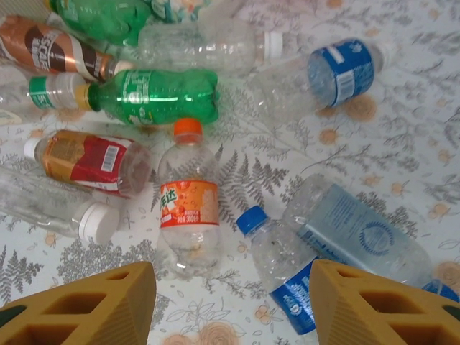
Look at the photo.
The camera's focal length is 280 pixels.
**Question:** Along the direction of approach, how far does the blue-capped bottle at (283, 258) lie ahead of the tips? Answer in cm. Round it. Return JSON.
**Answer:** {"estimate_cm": 12}

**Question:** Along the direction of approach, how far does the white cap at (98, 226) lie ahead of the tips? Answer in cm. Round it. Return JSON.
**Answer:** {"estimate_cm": 14}

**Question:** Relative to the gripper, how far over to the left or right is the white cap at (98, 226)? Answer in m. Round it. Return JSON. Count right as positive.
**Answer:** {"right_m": -0.12}

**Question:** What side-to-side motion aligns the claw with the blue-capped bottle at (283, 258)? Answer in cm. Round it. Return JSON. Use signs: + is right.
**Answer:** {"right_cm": 5}

